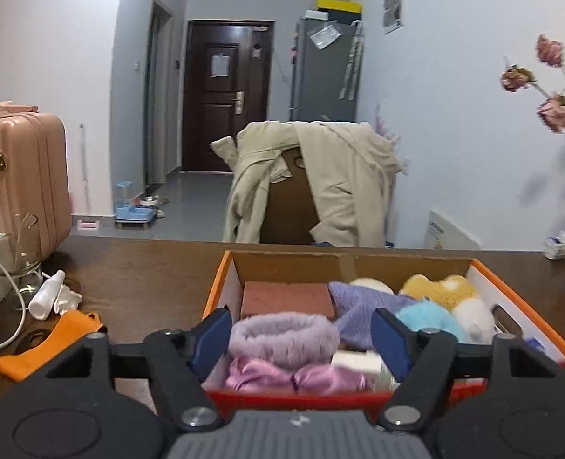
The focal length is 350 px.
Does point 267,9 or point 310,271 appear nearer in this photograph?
point 310,271

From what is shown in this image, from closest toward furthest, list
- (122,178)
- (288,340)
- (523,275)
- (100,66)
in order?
(288,340) → (523,275) → (100,66) → (122,178)

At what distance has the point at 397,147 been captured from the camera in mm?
1929

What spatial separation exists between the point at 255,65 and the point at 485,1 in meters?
3.717

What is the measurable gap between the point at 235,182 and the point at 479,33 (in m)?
1.073

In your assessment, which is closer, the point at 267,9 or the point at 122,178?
the point at 122,178

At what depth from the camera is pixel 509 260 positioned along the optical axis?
59.9 centimetres

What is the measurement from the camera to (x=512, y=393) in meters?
0.056

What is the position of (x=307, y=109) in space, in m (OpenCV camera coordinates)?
(0.207, -1.020, 2.850)

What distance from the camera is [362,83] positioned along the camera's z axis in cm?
264.4

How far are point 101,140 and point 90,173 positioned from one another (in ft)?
0.928

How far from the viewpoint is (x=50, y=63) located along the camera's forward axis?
2.093 m

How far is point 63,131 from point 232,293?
39.6cm

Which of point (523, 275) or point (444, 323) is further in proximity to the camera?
point (523, 275)

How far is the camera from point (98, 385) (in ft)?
0.214

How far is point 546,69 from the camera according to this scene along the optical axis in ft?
2.316

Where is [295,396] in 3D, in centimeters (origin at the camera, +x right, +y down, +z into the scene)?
(0.7, 10.7, 20.7)

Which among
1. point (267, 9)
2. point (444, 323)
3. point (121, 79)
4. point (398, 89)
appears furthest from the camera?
point (267, 9)

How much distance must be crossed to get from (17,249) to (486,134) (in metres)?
1.336

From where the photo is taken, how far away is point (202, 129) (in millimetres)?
4464

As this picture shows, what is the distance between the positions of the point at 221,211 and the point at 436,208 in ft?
6.813

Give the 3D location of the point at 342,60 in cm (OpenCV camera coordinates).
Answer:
(49.5, -143.3, 268.8)

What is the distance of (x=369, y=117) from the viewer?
2.492 meters
